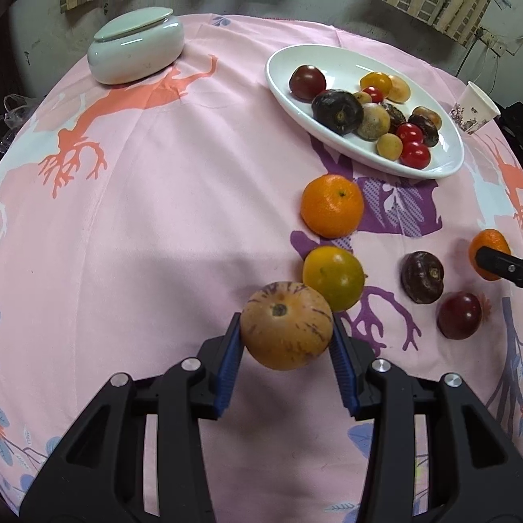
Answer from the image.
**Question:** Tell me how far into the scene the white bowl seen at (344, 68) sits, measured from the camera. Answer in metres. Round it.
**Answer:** It's 0.27 m away.

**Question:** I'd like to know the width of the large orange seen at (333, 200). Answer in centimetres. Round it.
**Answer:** Something like 4 cm.

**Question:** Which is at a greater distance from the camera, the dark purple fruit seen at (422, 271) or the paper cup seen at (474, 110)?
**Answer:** The paper cup is deeper.

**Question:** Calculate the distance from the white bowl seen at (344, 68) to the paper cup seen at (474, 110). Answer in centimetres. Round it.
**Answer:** approx 21 cm

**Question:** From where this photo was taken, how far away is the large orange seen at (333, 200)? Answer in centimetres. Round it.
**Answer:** It's 15 cm away.

